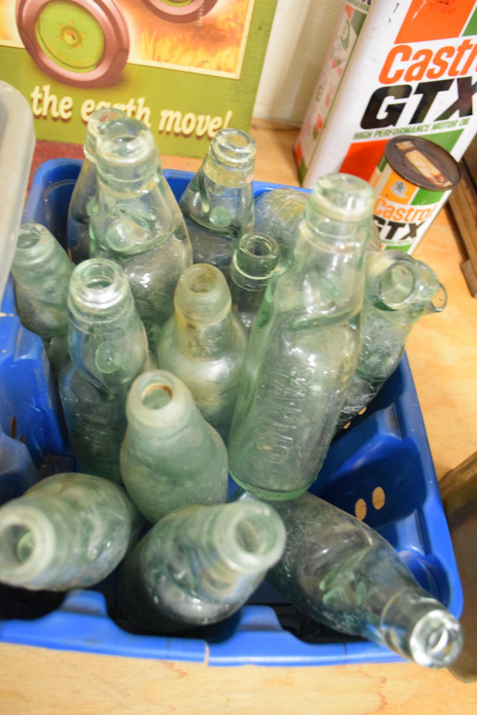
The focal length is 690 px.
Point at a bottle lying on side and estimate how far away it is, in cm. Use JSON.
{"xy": [358, 582], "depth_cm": 38.4}
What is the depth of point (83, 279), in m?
0.385
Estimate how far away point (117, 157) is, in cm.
39.5
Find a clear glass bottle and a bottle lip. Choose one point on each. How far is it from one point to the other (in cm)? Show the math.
Clear glass bottle: at (302, 345), depth ≈ 40.7 cm
Bottle lip: at (250, 536), depth ≈ 33.5 cm
Difference across the image ≈ 9.9 cm
Depth difference = 40.7 − 33.5 = 7.2 cm
Straight-line distance = √(difference across the image² + depth difference²) = √(9.9² + 7.2²) = 12.2 cm
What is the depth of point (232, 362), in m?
0.451
